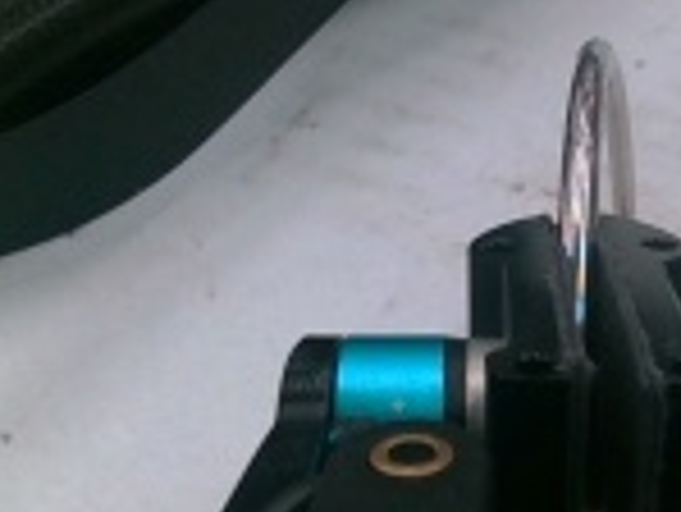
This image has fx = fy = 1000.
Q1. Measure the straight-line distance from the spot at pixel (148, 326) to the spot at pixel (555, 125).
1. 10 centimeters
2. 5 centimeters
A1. 1.

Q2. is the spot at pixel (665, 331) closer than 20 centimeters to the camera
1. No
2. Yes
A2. 2.

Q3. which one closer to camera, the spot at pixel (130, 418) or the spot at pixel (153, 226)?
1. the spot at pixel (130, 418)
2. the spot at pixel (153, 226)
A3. 1.

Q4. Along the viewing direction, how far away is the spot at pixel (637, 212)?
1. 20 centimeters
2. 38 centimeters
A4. 1.

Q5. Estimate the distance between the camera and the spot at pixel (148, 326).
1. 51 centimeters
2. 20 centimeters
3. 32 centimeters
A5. 2.

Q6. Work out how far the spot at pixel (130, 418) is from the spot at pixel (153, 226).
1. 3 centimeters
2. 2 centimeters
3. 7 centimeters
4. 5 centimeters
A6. 4.

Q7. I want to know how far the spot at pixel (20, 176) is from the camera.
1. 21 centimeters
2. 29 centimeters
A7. 1.

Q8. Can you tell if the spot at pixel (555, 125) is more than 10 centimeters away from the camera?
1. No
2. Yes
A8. 2.

